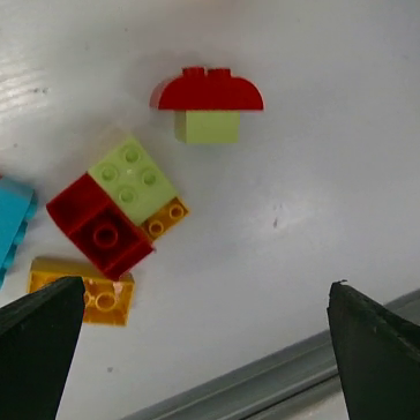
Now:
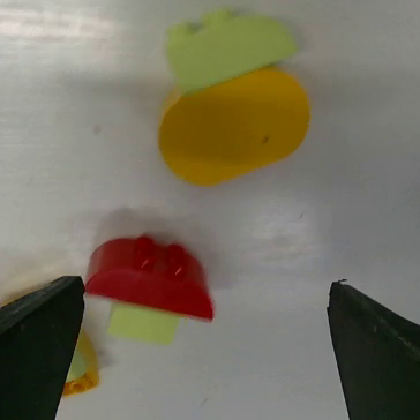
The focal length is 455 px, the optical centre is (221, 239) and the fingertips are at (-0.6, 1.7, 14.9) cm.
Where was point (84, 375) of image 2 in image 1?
[175, 199]
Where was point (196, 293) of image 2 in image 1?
[247, 88]
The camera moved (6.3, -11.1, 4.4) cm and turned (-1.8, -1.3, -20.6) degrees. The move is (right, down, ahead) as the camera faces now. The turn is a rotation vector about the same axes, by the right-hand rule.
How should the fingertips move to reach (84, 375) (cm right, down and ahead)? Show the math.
Same point in image 1: (175, 199)
Lens distortion: small
Without the rotation = (175, 199) rotated by (1.8, 1.3, 20.6) degrees = (205, 173)
Disparity in y = 173 − 375 = -202 px
Pixels from centre = 173 − 239 = -66 px
Depth = (focal length × move down − pixels from centre × move ahead) / disparity = (455 × (-11.1) − (-66) × 4.4) / (-202) = (-5050.5 − (-290.4)) / (-202) = -4760.1 / (-202) = 23.6 cm
Right of the camera = (x − centre x) × depth / focal length = (84 − 221) × 23.6 / 455 = -7.1 cm
Down from the camera = (y − centre y) × depth / focal length = (375 − 239) × 23.6 / 455 = 7.1 cm
Offset = (right, down, depth) − fingertips = (-7.1, 7.1, 23.6) − (-0.6, 1.7, 14.9) = (-6.5, 5.4, 8.7) cm
Is that point where the fingertips would close? no
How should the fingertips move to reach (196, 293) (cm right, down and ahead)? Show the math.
Same point in image 1: (247, 88)
Lens distortion: small
Without the rotation = (247, 88) rotated by (1.8, 1.3, 20.6) degrees = (312, 93)
Disparity in y = 93 − 293 = -200 px
Pixels from centre = 93 − 239 = -146 px
Depth = (focal length × move down − pixels from centre × move ahead) / disparity = (455 × (-11.1) − (-146) × 4.4) / (-200) = (-5050.5 − (-642.4)) / (-200) = -4408.1 / (-200) = 22.0 cm
Right of the camera = (x − centre x) × depth / focal length = (196 − 221) × 22.0 / 455 = -1.2 cm
Down from the camera = (y − centre y) × depth / focal length = (293 − 239) × 22.0 / 455 = 2.6 cm
Offset = (right, down, depth) − fingertips = (-1.2, 2.6, 22.0) − (-0.6, 1.7, 14.9) = (-0.6, 0.9, 7.1) cm
Is that point where the fingertips would close? no
